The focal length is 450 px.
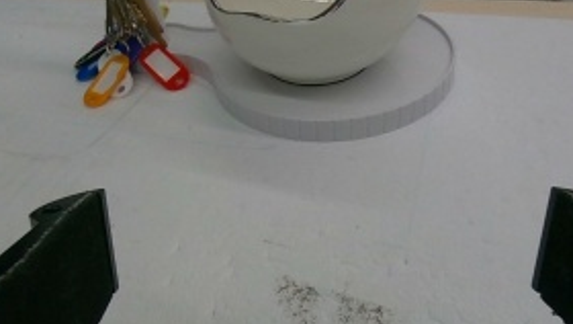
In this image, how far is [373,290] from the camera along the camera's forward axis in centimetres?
18.9

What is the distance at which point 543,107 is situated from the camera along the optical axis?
10.74 inches

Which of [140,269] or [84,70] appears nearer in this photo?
[140,269]

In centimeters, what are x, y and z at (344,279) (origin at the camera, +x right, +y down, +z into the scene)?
(2.6, 5.2, 19.5)

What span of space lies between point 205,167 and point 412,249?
0.125 meters

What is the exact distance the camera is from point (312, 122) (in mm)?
263

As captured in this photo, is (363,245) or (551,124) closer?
(363,245)

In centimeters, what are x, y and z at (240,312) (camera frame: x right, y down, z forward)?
(-2.0, 6.4, 18.6)

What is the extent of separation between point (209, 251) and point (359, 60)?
5.37 inches

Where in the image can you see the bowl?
[314, 13]

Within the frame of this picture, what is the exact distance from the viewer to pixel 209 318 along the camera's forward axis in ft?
0.608

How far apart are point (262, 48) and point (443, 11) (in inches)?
8.42

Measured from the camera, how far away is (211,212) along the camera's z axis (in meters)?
0.233

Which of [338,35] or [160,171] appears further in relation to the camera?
[160,171]

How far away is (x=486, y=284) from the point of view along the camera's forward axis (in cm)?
18.7

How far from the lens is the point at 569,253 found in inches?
3.18

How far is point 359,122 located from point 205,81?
131 millimetres

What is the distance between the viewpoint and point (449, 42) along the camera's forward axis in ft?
1.037
